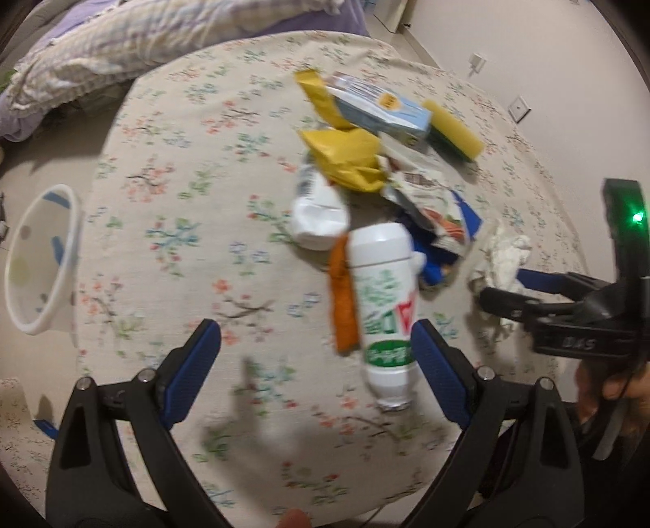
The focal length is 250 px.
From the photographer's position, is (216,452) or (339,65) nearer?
(216,452)

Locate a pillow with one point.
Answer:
[102,49]

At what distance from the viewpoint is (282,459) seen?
12.2cm

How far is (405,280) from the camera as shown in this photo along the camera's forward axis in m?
0.125

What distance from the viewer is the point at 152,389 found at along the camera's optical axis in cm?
6.1

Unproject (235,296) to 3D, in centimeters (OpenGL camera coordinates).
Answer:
(-5.3, -2.7, -15.9)

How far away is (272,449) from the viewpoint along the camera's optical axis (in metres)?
0.124

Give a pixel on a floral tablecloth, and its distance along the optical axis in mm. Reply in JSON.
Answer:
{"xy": [183, 203], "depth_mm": 178}

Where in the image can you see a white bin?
[41, 260]

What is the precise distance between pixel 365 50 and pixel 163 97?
31.7cm

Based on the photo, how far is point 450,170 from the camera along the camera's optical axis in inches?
9.52

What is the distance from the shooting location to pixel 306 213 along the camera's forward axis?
0.516ft

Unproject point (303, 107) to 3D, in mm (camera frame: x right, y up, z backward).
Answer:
(-12, 162, -239)

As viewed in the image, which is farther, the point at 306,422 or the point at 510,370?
the point at 510,370

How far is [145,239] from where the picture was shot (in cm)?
16.3

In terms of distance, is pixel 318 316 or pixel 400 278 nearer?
pixel 400 278

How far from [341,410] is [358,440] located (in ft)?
0.088

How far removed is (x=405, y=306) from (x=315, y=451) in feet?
0.369

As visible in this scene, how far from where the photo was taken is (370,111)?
0.681 ft

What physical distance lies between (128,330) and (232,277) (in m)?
0.092

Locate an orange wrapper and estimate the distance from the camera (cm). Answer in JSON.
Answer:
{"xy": [343, 301], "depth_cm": 15.2}
